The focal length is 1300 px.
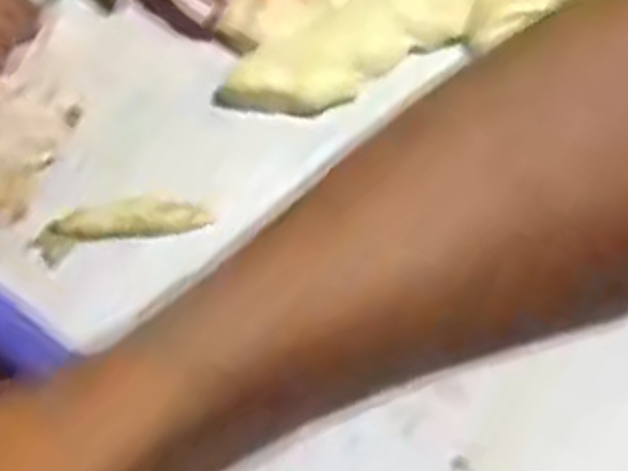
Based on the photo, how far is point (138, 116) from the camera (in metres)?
0.697

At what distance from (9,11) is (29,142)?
73mm

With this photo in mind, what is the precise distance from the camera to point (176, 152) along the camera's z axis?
2.221ft

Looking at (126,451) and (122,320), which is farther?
(122,320)

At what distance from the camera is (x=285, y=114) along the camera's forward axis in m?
0.681

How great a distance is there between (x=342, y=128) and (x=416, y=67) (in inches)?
2.48

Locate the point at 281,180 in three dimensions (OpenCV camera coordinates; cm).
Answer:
(-1.6, -2.7, 65.4)

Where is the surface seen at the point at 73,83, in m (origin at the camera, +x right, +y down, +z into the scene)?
(-0.131, -0.083, 0.712)

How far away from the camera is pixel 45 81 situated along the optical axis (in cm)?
71.3

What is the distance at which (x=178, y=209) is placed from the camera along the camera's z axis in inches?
25.60

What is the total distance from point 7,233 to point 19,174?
0.041m

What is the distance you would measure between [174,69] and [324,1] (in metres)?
0.091

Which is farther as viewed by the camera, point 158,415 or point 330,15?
point 330,15

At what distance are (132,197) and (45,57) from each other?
0.116 m

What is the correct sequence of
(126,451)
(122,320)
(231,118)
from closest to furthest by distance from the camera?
1. (126,451)
2. (122,320)
3. (231,118)

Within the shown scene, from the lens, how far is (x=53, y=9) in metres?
0.740

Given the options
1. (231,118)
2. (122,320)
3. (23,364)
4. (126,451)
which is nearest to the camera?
(126,451)

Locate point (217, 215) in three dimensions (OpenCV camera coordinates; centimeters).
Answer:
(-4.8, -1.0, 64.7)

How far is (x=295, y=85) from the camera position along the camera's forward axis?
0.680m

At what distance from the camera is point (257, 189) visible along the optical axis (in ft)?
2.150

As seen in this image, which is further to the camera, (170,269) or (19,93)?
(19,93)

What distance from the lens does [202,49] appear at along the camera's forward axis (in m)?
0.727

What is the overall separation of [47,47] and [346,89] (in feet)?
0.562
